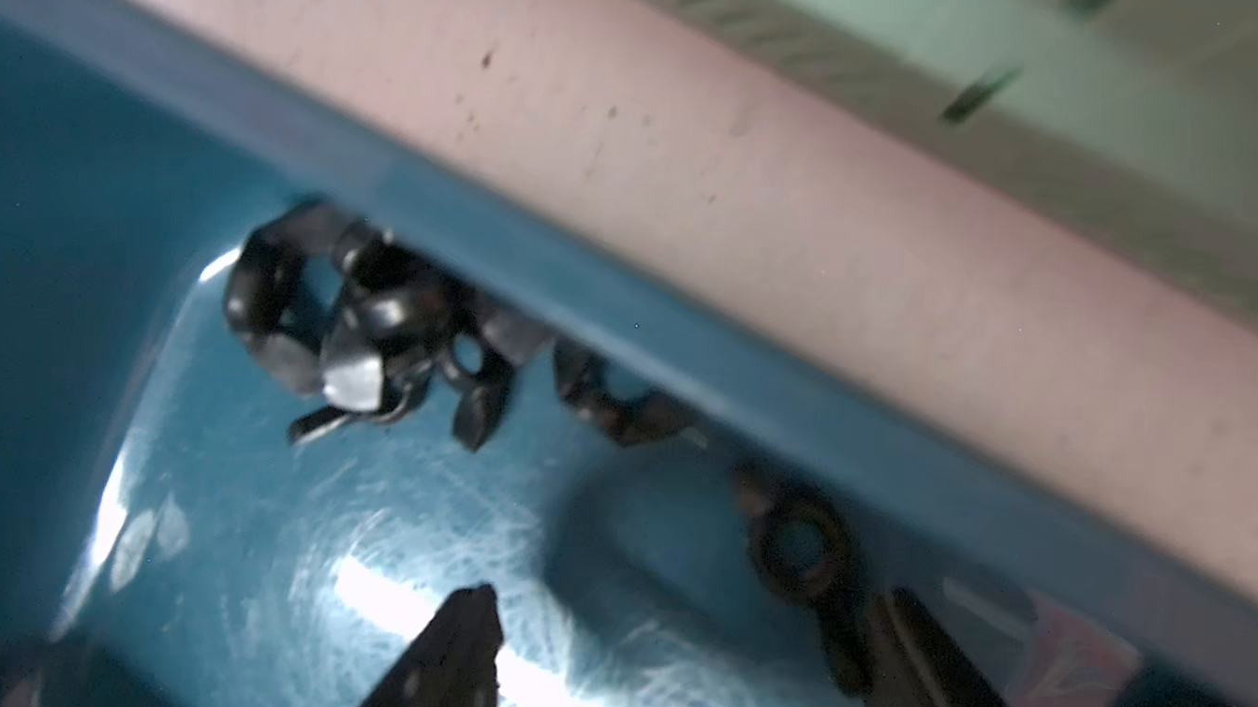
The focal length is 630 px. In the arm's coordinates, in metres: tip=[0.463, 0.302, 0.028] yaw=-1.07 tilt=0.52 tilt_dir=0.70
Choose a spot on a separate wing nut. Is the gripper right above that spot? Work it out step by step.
Separate wing nut: pixel (799, 555)
Where the gripper would land: (706, 593)
Error right in the picture ≈ 0.015 m
Error up in the picture ≈ 0.007 m
Picture right, in the arm's axes = (cos(yaw), sin(yaw)) = (cos(-1.07), sin(-1.07)) = (0.480, -0.877)
Picture up, in the arm's axes = (-sin(yaw), cos(yaw)) = (0.877, 0.480)
Move = error right × picture right + error up × picture up = 0.015 × (0.480, -0.877) + 0.007 × (0.877, 0.480) = (0.013, -0.010) m
Goal = tip + move = (0.463, 0.302) + (0.013, -0.010) = (0.476, 0.292) m
Length of the move = √(0.013² + (-0.010)²) = 0.016 m
Lined up (within 0.02 m)? 0.016 < 0.02, so yes
